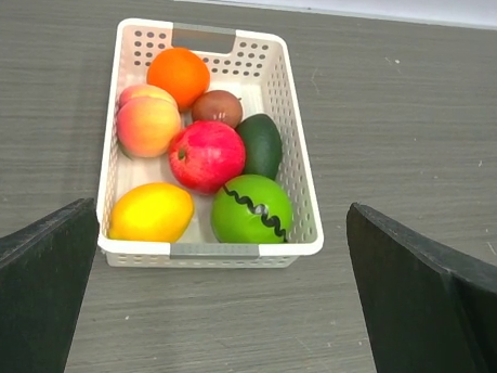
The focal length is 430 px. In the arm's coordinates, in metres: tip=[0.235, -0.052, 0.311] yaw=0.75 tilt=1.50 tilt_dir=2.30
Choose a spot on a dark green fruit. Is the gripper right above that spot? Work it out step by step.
Dark green fruit: at (260, 134)
Going straight down, the gripper lands at: (160, 363)
Gap right in the picture: about 0.086 m
Gap up in the picture: about 0.229 m
Picture right, in the arm's axes = (cos(yaw), sin(yaw)) = (cos(0.75), sin(0.75)) = (0.732, 0.682)
Picture up, in the arm's axes = (-sin(yaw), cos(yaw)) = (-0.682, 0.732)
Move = gap right * picture right + gap up * picture up = 0.086 * (0.732, 0.682) + 0.229 * (-0.682, 0.732) = (-0.093, 0.226) m
Goal = tip + move = (0.235, -0.052) + (-0.093, 0.226) = (0.142, 0.174) m
Length of the move = sqrt((-0.093)^2 + 0.226^2) = 0.244 m
Lined up (within 0.02 m)? 0.244 >= 0.02, so no
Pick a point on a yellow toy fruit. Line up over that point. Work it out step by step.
Yellow toy fruit: at (156, 210)
Going straight down, the gripper lands at: (160, 363)
Gap right in the picture: about -0.020 m
Gap up in the picture: about 0.118 m
Picture right, in the arm's axes = (cos(yaw), sin(yaw)) = (cos(0.75), sin(0.75)) = (0.732, 0.682)
Picture up, in the arm's axes = (-sin(yaw), cos(yaw)) = (-0.682, 0.732)
Move = gap right * picture right + gap up * picture up = -0.020 * (0.732, 0.682) + 0.118 * (-0.682, 0.732) = (-0.095, 0.073) m
Goal = tip + move = (0.235, -0.052) + (-0.095, 0.073) = (0.140, 0.021) m
Length of the move = sqrt((-0.095)^2 + 0.073^2) = 0.120 m
Lined up already (within 0.02 m)? 0.120 >= 0.02, so no
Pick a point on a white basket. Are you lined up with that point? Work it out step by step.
White basket: at (247, 62)
Going straight down, the gripper lands at: (160, 363)
Gap right in the picture: about 0.077 m
Gap up in the picture: about 0.360 m
Picture right, in the arm's axes = (cos(yaw), sin(yaw)) = (cos(0.75), sin(0.75)) = (0.732, 0.682)
Picture up, in the arm's axes = (-sin(yaw), cos(yaw)) = (-0.682, 0.732)
Move = gap right * picture right + gap up * picture up = 0.077 * (0.732, 0.682) + 0.360 * (-0.682, 0.732) = (-0.189, 0.316) m
Goal = tip + move = (0.235, -0.052) + (-0.189, 0.316) = (0.046, 0.264) m
Length of the move = sqrt((-0.189)^2 + 0.316^2) = 0.368 m
Lined up (within 0.02 m)? 0.368 >= 0.02, so no
